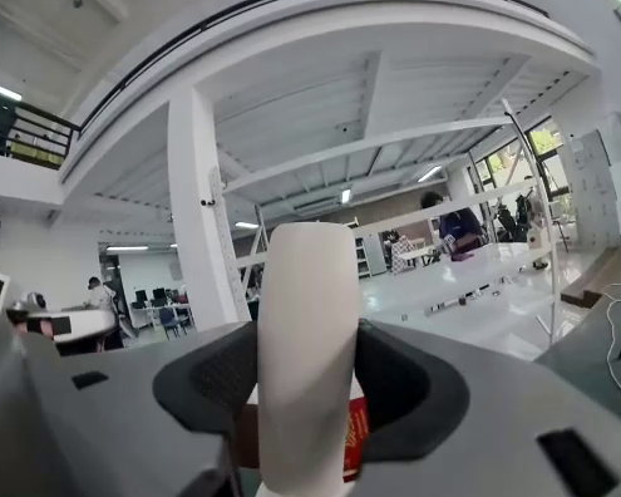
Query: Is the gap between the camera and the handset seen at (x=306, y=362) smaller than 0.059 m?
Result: no
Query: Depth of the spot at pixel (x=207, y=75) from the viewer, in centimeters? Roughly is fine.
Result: Close to 86 cm.
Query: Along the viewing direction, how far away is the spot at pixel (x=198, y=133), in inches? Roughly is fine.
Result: I'd say 37 in.
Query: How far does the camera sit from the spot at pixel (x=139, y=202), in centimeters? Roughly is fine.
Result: Looks like 262 cm.
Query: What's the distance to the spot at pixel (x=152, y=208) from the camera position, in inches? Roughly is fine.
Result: It's 116 in away.
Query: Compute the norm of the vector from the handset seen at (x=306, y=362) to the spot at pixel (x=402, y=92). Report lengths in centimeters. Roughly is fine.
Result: Just about 272 cm.
